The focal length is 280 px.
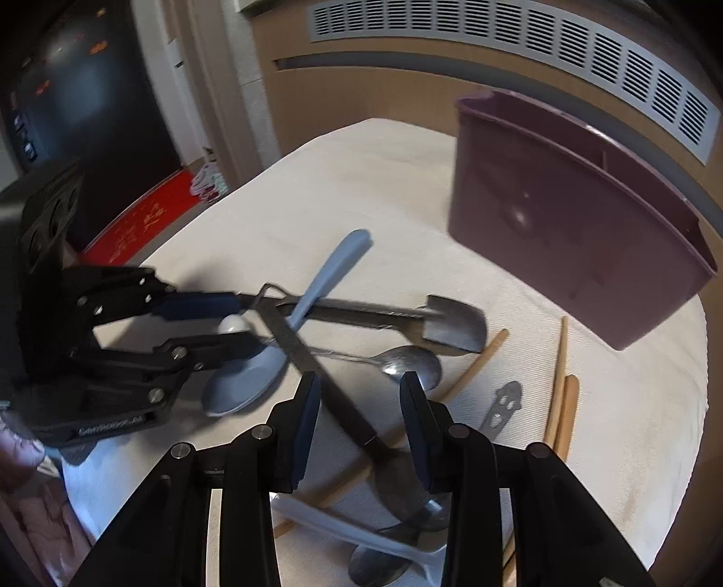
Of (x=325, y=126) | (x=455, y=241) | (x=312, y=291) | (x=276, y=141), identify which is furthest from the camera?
(x=276, y=141)

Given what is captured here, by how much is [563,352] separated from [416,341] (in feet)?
0.320

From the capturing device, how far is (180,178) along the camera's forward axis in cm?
137.7

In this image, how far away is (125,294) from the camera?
120 mm

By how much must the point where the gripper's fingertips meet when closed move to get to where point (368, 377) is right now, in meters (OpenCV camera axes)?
(0.003, 0.002, 0.019)

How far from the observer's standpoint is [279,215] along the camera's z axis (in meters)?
0.232

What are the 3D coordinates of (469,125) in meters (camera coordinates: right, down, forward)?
(0.059, -0.097, 0.118)

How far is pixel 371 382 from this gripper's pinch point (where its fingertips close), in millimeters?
19

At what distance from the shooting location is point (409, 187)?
0.786 ft

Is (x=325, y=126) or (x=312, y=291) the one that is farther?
(x=325, y=126)

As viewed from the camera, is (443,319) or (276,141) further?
(276,141)

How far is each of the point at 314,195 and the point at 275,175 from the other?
0.075m

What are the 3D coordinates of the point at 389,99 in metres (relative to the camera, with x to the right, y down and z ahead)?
(0.044, -0.309, 0.329)

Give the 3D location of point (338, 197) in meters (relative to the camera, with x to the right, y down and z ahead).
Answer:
(-0.020, -0.098, 0.238)

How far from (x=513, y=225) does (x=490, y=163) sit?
0.041 metres

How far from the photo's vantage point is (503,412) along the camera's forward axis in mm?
129

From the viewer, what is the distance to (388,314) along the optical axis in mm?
165

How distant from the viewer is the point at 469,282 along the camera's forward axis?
6.98 inches

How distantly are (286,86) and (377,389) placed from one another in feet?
1.979

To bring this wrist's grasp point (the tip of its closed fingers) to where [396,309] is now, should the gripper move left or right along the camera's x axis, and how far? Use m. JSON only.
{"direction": "right", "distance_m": 0.021}

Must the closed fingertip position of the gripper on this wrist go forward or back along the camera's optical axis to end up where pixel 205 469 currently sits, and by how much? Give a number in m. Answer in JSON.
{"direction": "back", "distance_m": 0.071}

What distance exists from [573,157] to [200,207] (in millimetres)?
1440

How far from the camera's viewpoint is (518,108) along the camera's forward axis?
5.28 inches

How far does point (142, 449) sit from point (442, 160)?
0.379 meters

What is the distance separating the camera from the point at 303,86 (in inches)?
15.95

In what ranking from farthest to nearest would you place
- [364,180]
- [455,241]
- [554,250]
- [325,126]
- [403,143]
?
[325,126] → [403,143] → [364,180] → [455,241] → [554,250]

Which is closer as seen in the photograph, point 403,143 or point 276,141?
point 403,143
